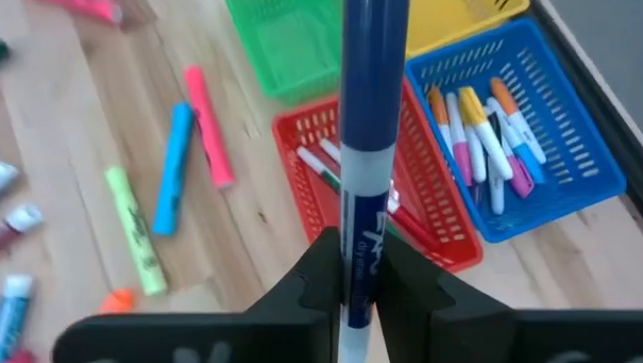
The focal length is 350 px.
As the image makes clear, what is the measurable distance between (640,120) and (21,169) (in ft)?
1.95

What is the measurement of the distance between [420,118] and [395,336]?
0.687 feet

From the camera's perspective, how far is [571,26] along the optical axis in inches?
13.63

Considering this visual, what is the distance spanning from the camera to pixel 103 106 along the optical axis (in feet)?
1.10

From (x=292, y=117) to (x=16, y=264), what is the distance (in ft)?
0.93

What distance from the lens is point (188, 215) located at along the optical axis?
1.018 feet

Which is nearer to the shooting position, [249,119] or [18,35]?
[249,119]

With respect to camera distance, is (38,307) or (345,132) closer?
(345,132)

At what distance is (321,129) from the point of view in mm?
300

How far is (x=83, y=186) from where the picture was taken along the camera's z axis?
0.32m

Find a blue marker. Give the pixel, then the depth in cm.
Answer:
[373, 93], 5.9 cm

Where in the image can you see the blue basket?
[563,182]

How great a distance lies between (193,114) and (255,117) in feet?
0.19

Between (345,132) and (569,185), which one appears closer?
(345,132)

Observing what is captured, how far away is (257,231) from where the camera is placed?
305 mm

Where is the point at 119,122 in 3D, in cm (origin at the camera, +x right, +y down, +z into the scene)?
(-19.5, -5.6, 33.1)

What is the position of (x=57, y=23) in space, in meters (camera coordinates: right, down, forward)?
(-0.275, -0.164, 0.355)

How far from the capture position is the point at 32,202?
1.043 feet

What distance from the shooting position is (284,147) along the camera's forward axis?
269mm
